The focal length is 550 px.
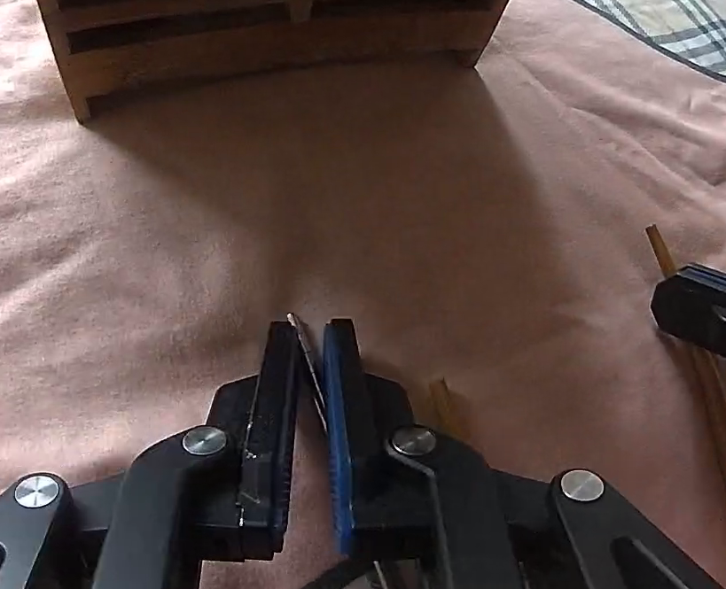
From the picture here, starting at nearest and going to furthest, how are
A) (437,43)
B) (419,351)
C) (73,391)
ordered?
(73,391) < (419,351) < (437,43)

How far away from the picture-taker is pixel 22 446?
0.10 metres

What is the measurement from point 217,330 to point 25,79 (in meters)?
0.10

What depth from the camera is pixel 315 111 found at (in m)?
0.16

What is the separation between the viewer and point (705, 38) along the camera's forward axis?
230mm

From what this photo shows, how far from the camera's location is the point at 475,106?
0.567ft

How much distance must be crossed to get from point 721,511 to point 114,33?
0.23 metres

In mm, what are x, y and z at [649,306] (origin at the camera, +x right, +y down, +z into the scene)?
(90, 7, 156)

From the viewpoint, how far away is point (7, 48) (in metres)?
0.14

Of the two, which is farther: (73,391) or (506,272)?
(506,272)

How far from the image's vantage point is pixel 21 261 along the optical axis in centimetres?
11.9

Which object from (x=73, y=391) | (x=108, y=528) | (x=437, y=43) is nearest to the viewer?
(x=108, y=528)

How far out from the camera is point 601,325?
0.488 ft

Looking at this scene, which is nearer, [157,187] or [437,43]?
[157,187]

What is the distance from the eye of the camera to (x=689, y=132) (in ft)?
0.64

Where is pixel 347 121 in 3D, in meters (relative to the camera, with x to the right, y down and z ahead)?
(-0.004, -0.051, 0.157)

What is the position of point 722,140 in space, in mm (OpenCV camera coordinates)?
(161, -59, 198)

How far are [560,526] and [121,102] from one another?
15.2 cm

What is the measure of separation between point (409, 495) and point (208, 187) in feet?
0.32

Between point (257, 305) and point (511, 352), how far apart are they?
0.07 m

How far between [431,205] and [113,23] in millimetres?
99

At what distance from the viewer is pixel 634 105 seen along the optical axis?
193 mm

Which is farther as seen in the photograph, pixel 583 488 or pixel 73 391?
pixel 73 391
